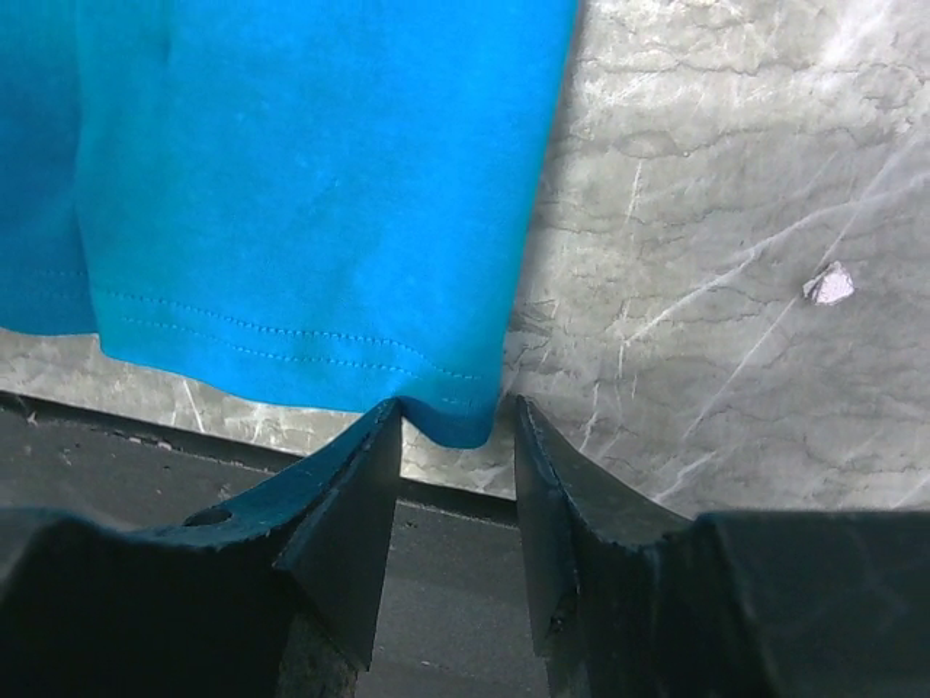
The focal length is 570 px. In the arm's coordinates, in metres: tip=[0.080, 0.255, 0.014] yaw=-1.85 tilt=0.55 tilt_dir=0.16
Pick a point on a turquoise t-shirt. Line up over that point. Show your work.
Turquoise t-shirt: at (272, 195)
Going straight down, the gripper lands at: (456, 416)
Error right in the image ≈ -0.044 m
Error up in the image ≈ 0.056 m
Image right, in the arm's axes = (cos(yaw), sin(yaw)) = (cos(-1.85), sin(-1.85)) = (-0.276, -0.961)
Image up, in the arm's axes = (-sin(yaw), cos(yaw)) = (0.961, -0.276)
Move = error right × image right + error up × image up = -0.044 × (-0.276, -0.961) + 0.056 × (0.961, -0.276) = (0.066, 0.027) m
New position = tip + move = (0.080, 0.255) + (0.066, 0.027) = (0.146, 0.282) m
Length of the move = √(0.066² + 0.027²) = 0.071 m
Lined up to begin with (within 0.02 m)? 0.071 ≥ 0.02, so no
